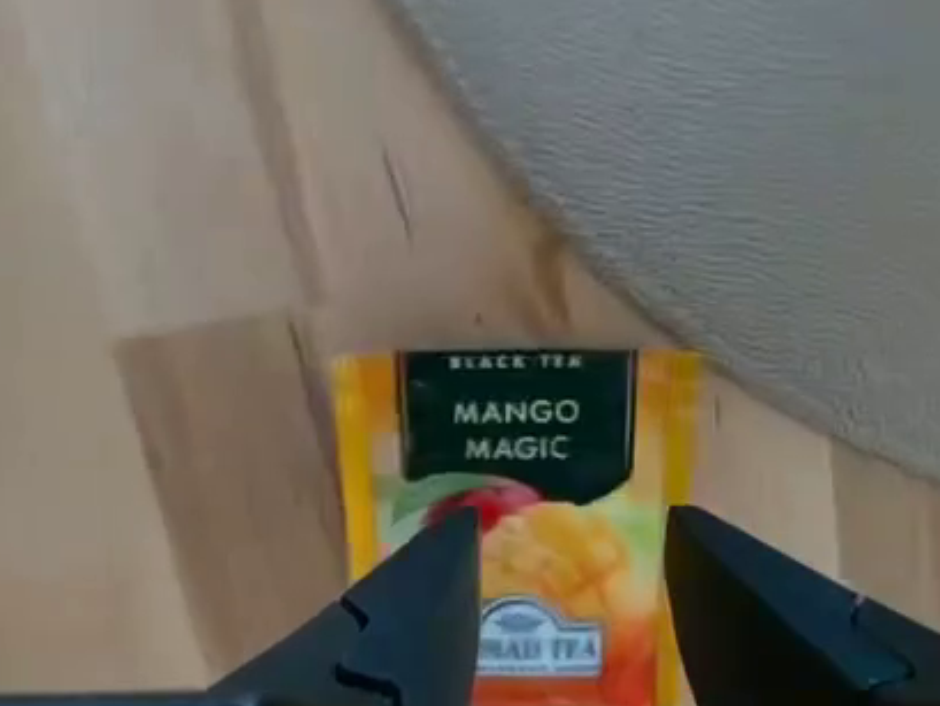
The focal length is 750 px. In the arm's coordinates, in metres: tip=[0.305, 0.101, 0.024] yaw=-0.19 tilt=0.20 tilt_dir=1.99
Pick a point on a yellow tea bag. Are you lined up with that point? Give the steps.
Yellow tea bag: pixel (522, 484)
Spot straight below the gripper: (593, 483)
Error right in the picture ≈ -0.013 m
Error up in the picture ≈ 0.000 m
Picture right, in the arm's axes = (cos(yaw), sin(yaw)) = (cos(-0.19), sin(-0.19)) = (0.982, -0.189)
Picture up, in the arm's axes = (-sin(yaw), cos(yaw)) = (0.189, 0.982)
Move = error right * picture right + error up * picture up = -0.013 * (0.982, -0.189) + 0.000 * (0.189, 0.982) = (-0.013, 0.002) m
Target = tip + move = (0.305, 0.101) + (-0.013, 0.002) = (0.292, 0.103) m
Distance to move = sqrt((-0.013)^2 + 0.002^2) = 0.013 m
Lined up (within 0.02 m)? 0.013 < 0.02, so yes
